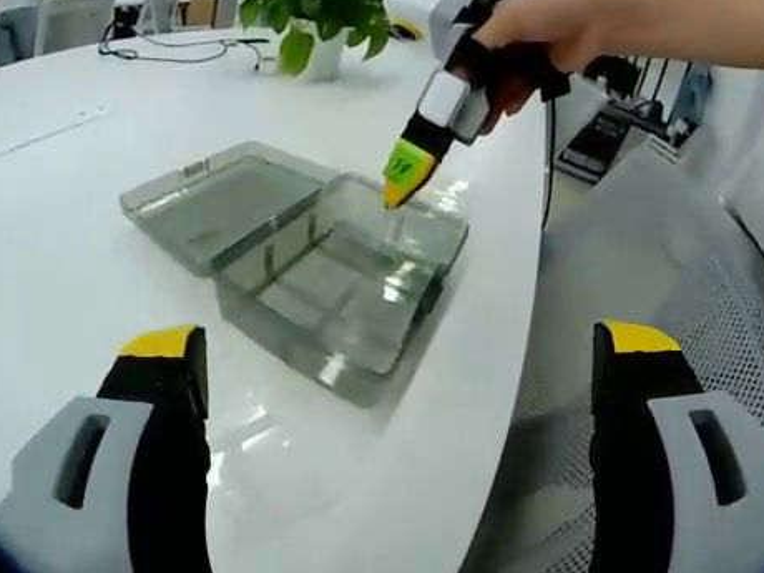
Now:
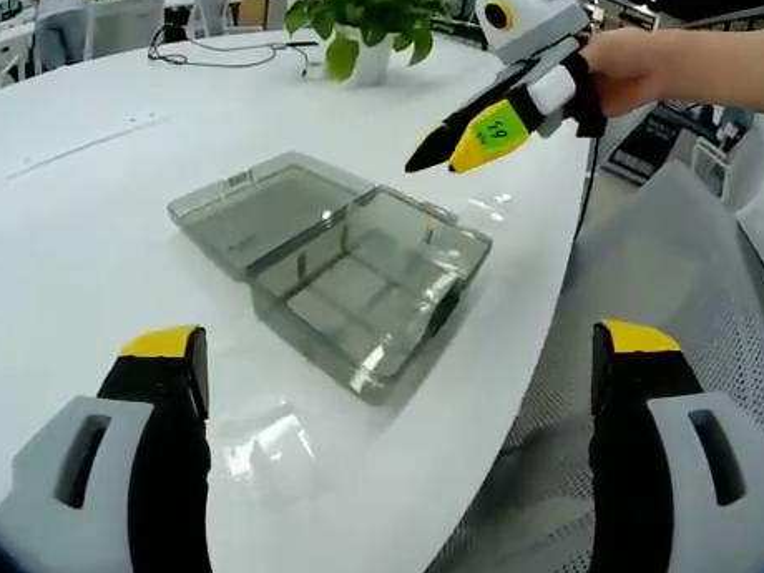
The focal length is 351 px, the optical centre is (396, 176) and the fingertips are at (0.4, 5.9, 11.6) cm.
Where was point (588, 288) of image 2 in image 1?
[563, 278]
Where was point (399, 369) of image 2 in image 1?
[392, 366]
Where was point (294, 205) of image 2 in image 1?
[256, 195]
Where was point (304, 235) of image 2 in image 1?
[269, 225]
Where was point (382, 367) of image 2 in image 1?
[372, 364]
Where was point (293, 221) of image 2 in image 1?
[256, 212]
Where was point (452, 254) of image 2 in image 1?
[427, 242]
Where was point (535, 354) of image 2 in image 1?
[522, 345]
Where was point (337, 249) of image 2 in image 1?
[306, 241]
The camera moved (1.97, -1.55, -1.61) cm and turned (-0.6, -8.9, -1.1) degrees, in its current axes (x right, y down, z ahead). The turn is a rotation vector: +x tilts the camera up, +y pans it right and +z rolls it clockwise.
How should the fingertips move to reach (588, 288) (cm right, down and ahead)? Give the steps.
Match in image 1: (563, 278)
Lens distortion: too large to triangulate
Estimated depth ~ 29.7 cm
Right of the camera ~ 19.0 cm
Down from the camera ~ 11.1 cm
From the fingertips = (right, down, depth) - fingertips = (19.0, 11.1, 29.7) - (0.4, 5.9, 11.6) = (18.6, 5.2, 18.1) cm
Is that point where the fingertips would close? no
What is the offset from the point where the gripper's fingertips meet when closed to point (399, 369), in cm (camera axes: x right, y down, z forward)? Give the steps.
Match in image 1: (392, 366)
Lens distortion: large, but it has little effect on this depth
Without the rotation = (392, 366) rotated by (0.6, 8.9, 1.1) degrees = (443, 363)
Disparity in x = 443 - 399 = 44 px
Pixels from centre = 443 - 396 = 47 px
Depth = (focal length * move right - pixels from centre * move ahead) / disparity = (351 * 1.97 - 47 * (-1.61)) / 44 = (691.47 - (-75.67)) / 44 = 767.14 / 44 = 17.4 cm
Right of the camera ~ 0.1 cm
Down from the camera ~ 10.8 cm
From the fingertips = (right, down, depth) - fingertips = (0.1, 10.8, 17.4) - (0.4, 5.9, 11.6) = (-0.3, 4.9, 5.8) cm
Is that point where the fingertips would close? no
